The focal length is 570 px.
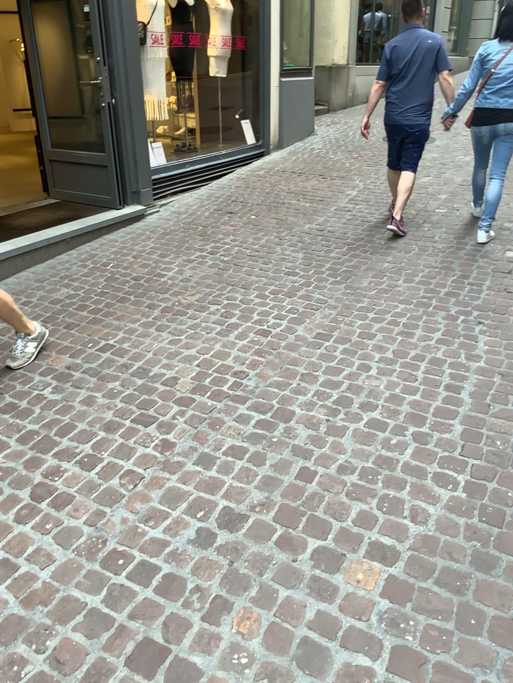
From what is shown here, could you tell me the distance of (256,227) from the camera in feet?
16.2

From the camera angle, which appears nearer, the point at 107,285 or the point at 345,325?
the point at 345,325

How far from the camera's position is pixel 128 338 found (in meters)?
3.26

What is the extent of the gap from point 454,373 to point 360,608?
1.43 meters

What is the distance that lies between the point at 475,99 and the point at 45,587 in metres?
4.06

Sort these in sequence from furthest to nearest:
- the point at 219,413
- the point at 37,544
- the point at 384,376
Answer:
the point at 384,376 → the point at 219,413 → the point at 37,544

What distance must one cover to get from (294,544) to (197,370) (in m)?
1.22

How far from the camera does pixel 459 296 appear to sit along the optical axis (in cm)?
356

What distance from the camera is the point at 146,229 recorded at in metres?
4.98

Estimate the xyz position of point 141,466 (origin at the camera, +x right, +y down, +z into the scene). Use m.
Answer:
(-0.46, 0.54, 2.32)

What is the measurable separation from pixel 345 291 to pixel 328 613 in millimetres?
2362

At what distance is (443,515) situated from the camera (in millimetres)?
2002

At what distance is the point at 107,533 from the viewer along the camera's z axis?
6.61 feet

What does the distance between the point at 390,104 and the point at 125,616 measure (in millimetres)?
4041

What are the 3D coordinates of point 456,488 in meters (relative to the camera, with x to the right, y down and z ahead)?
(0.75, 0.58, 2.11)

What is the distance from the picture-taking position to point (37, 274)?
13.4 feet

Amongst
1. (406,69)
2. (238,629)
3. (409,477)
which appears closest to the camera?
(238,629)

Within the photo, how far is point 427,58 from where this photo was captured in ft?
13.9

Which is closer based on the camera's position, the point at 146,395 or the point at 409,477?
the point at 409,477

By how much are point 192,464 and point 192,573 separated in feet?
1.78

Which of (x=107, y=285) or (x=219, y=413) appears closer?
(x=219, y=413)

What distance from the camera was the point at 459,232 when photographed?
4.63 meters

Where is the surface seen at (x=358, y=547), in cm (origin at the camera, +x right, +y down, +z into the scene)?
(34, 71, 190)
